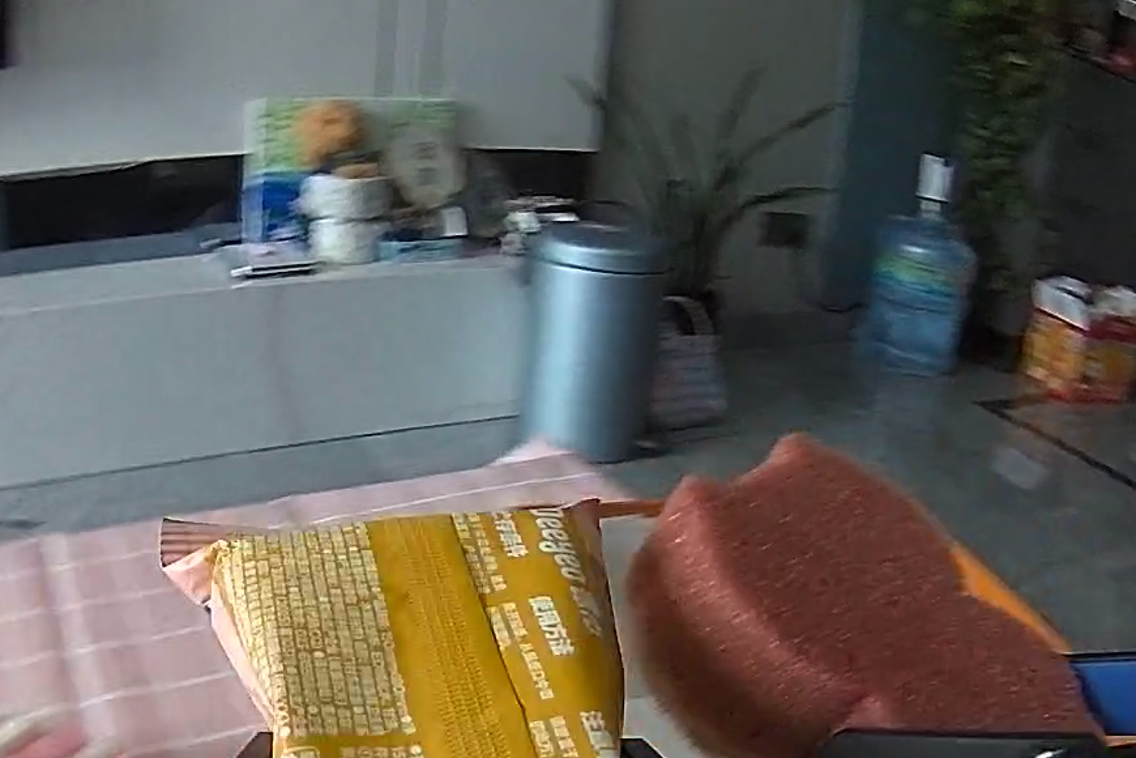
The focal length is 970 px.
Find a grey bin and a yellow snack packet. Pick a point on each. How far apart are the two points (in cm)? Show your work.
Grey bin: pixel (597, 293), depth ≈ 159.5 cm
Yellow snack packet: pixel (430, 671), depth ≈ 13.2 cm
Difference in the image plane ≈ 47.3 cm
Depth difference = 159.5 - 13.2 = 146.3 cm
Total distance = √(difference in the image plane² + depth difference²) = √(47.3² + 146.3²) = 153.8 cm
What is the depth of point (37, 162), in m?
1.525
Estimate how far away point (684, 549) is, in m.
0.177
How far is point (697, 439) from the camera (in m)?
1.878
